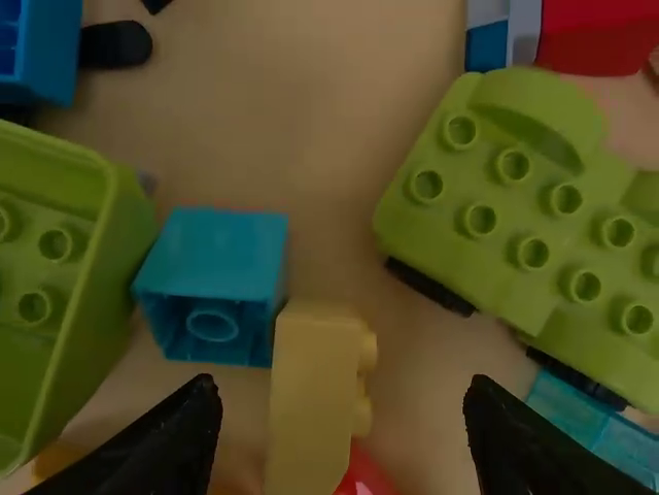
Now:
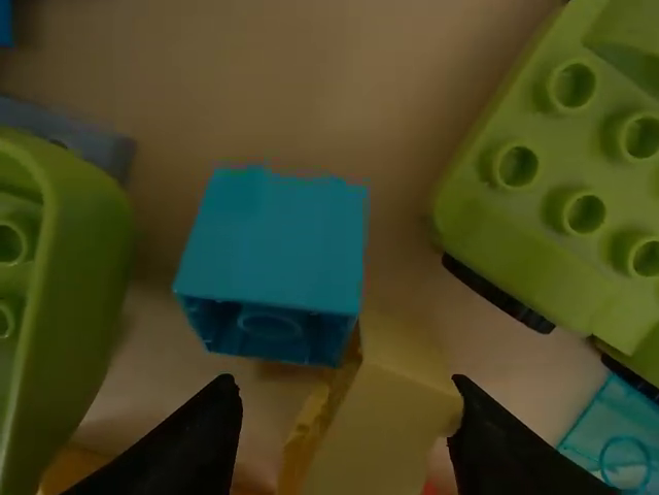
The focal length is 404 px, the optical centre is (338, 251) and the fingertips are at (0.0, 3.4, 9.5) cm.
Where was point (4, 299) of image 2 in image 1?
[45, 290]
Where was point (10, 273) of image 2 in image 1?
[52, 270]
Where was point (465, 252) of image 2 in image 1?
[396, 248]
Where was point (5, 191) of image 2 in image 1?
[56, 209]
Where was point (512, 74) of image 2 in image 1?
[423, 127]
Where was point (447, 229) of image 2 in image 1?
[383, 231]
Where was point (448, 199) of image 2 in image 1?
[381, 210]
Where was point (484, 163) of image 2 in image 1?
[405, 184]
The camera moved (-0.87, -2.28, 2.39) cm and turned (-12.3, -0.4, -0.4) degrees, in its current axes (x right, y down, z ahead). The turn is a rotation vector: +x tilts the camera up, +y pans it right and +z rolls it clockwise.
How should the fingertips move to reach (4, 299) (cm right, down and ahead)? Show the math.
In image 1: (45, 290)
Lens distortion: small
With the camera's turn undone = (45, 290) rotated by (12.3, 0.4, 0.4) degrees = (48, 201)
Parallax in y = 201 - 299 = -98 px
Pixels from centre = 201 - 251 = -50 px
Depth = (focal length * move down - pixels from centre * move ahead) / parallax = (404 * (-2.28) - (-50) * 2.39) / (-98) = (-921.12 - (-119.5)) / (-98) = -801.62 / (-98) = 8.2 cm
Right of the camera = (x - centre x) * depth / focal length = (4 - 338) * 8.2 / 404 = -6.8 cm
Down from the camera = (y - centre y) * depth / focal length = (299 - 251) * 8.2 / 404 = 1.0 cm
Offset = (right, down, depth) - fingertips = (-6.8, 1.0, 8.2) - (0.0, 3.4, 9.5) = (-6.8, -2.4, -1.3) cm
Between the fingers? no
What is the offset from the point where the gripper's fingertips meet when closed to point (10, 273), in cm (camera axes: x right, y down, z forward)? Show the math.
In image 1: (52, 270)
Lens distortion: small
With the camera's turn undone = (52, 270) rotated by (12.3, 0.4, 0.4) degrees = (53, 181)
Parallax in y = 181 - 273 = -92 px
Pixels from centre = 181 - 251 = -70 px
Depth = (focal length * move down - pixels from centre * move ahead) / parallax = (404 * (-2.28) - (-70) * 2.39) / (-92) = (-921.12 - (-167.3)) / (-92) = -753.82 / (-92) = 8.2 cm
Right of the camera ≈ -6.8 cm
Down from the camera ≈ 0.5 cm
Offset = (right, down, depth) - fingertips = (-6.8, 0.5, 8.2) - (0.0, 3.4, 9.5) = (-6.8, -2.9, -1.3) cm
Between the fingers? no
